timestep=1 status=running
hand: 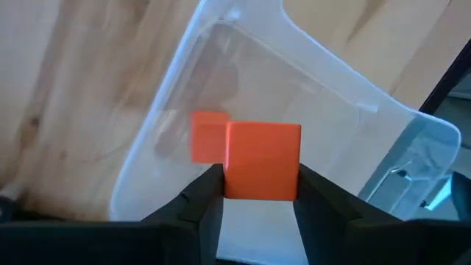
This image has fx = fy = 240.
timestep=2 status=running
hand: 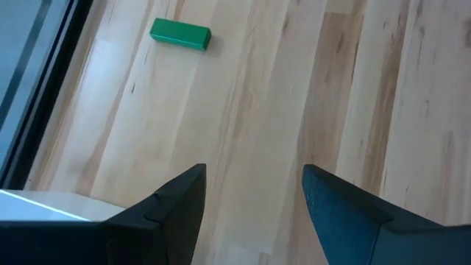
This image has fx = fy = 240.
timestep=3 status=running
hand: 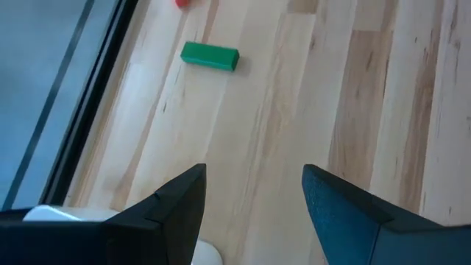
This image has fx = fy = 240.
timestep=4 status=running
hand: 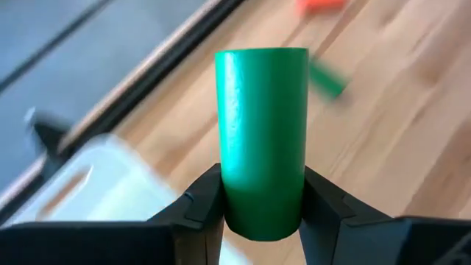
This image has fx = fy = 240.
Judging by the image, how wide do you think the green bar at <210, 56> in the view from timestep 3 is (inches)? 1.1
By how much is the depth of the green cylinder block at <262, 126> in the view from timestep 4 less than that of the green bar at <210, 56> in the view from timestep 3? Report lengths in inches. 9.1
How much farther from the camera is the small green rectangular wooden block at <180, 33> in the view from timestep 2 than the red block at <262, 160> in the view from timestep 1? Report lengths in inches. 7.8
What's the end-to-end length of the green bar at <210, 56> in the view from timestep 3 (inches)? 3.0
